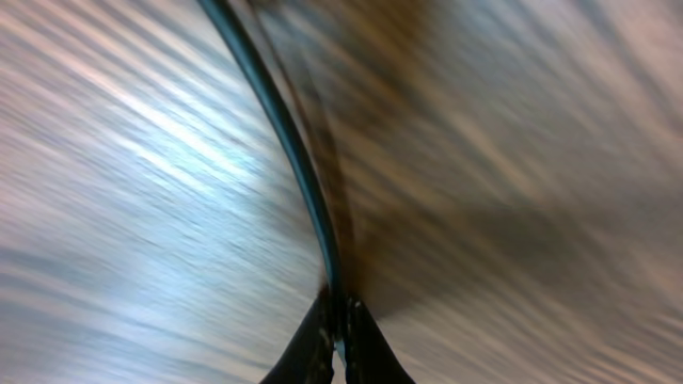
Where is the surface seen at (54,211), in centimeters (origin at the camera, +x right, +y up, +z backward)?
(-7.0, -0.5, -8.4)

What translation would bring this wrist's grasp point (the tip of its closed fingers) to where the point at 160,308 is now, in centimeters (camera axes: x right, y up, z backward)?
(-5.2, 0.0, -0.5)

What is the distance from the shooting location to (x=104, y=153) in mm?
75

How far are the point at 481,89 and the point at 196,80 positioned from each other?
5.3 cm

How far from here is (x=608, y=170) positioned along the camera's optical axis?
70 millimetres

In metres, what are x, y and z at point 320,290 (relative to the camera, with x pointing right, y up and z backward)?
(-0.006, -0.026, -0.093)

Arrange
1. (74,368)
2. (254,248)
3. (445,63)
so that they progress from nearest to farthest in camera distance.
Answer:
(445,63) → (254,248) → (74,368)

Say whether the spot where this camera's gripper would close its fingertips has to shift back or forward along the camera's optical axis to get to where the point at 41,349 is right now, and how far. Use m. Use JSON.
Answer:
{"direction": "forward", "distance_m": 0.018}

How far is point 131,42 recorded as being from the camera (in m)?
0.06

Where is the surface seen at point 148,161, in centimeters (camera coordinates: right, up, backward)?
(-4.2, 0.7, -7.5)

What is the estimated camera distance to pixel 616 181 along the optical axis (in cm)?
7.1

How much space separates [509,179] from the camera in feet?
0.24

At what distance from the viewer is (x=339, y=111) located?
6.7 cm

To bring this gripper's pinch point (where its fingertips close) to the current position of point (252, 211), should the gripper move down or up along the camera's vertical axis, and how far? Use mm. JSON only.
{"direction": "up", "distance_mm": 29}

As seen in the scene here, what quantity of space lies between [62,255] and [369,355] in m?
0.09

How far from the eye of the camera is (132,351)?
0.11 m

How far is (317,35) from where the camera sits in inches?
2.36

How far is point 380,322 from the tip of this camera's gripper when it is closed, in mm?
12

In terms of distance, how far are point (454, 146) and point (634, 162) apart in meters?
0.04

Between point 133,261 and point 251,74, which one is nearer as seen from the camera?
point 251,74

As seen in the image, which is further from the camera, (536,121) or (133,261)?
(133,261)

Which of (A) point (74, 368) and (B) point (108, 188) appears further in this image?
(A) point (74, 368)

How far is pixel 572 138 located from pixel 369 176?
0.04 meters

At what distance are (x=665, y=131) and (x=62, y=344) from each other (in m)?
0.17

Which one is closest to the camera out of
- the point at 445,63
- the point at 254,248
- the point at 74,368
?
the point at 445,63

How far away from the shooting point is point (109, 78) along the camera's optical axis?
0.217 feet

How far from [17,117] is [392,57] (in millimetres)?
78
